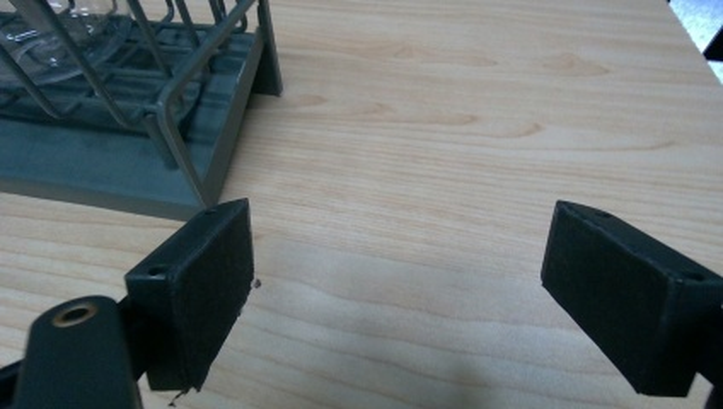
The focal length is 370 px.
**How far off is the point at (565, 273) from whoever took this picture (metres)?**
I'd estimate 0.085 m.

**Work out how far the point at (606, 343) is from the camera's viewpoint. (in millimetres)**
Roughly 75 mm from the viewpoint.

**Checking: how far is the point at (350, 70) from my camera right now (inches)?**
Its depth is about 8.9 in.

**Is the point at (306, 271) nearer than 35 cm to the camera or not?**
Yes.

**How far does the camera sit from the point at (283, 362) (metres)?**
Close to 0.123 m.

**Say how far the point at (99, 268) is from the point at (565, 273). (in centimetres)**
They're about 16.2 cm apart.

